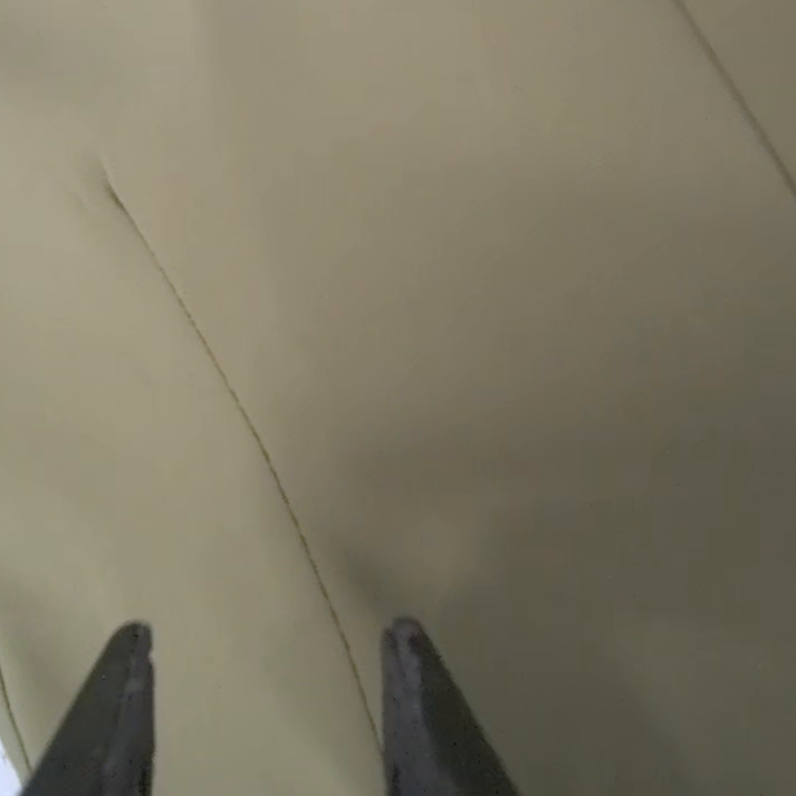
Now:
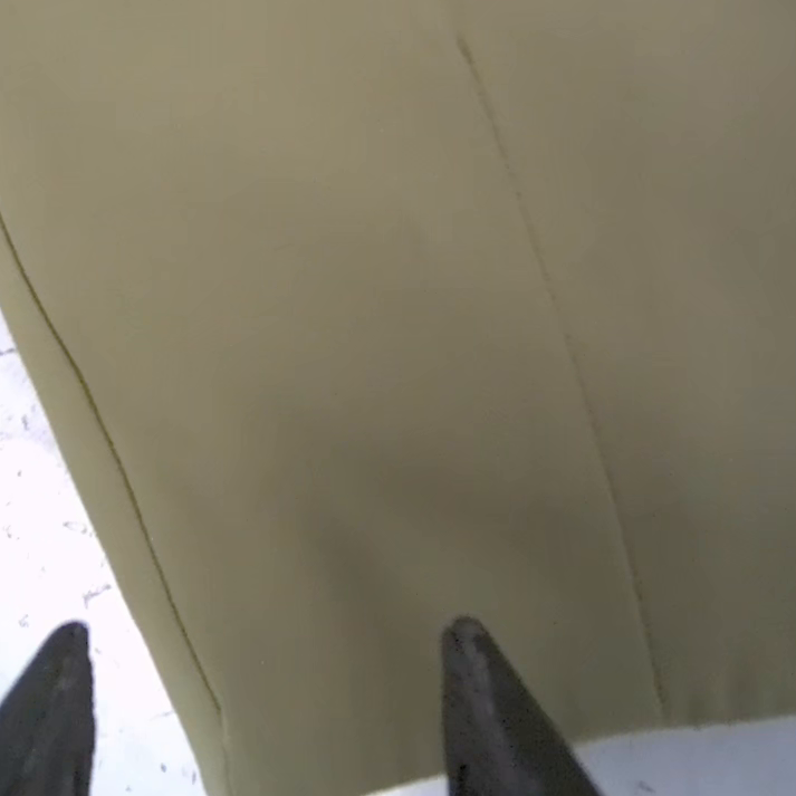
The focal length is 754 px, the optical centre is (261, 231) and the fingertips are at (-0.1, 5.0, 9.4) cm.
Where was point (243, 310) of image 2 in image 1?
[51, 475]
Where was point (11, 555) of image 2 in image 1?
out of view
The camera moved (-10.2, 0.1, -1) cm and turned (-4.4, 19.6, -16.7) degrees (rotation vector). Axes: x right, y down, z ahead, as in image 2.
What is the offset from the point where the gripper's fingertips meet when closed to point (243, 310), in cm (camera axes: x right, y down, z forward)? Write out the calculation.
Match in image 1: (51, 475)
Lens distortion: small
Without the rotation = (51, 475) rotated by (4.4, -19.6, 16.7) degrees = (-327, 329)
Parallax in x = -327 - 243 = -570 px
Pixels from centre = -327 - 261 = -588 px
Depth = (focal length × move right - pixels from centre × move ahead) / parallax = (754 × (-10.2) - (-588) × (-1)) / (-570) = (-7690.8 - 588) / (-570) = -8278.8 / (-570) = 14.5 cm
Right of the camera = (x - centre x) × depth / focal length = (243 - 261) × 14.5 / 754 = -0.3 cm
Down from the camera = (y - centre y) × depth / focal length = (310 - 231) × 14.5 / 754 = 1.5 cm
Offset = (right, down, depth) - fingertips = (-0.3, 1.5, 14.5) - (-0.1, 5.0, 9.4) = (-0.2, -3.5, 5.1) cm
Between the fingers? no
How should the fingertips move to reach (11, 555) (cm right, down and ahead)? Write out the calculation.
Match in image 1: out of view, so can't triangulate
Depth ≈ 15.2 cm
Right of the camera ≈ -5.0 cm
Down from the camera ≈ 6.1 cm
Offset = (right, down, depth) - fingertips = (-5.0, 6.1, 15.2) - (-0.1, 5.0, 9.4) = (-4.9, 1.1, 5.8) cm
Between the fingers? no
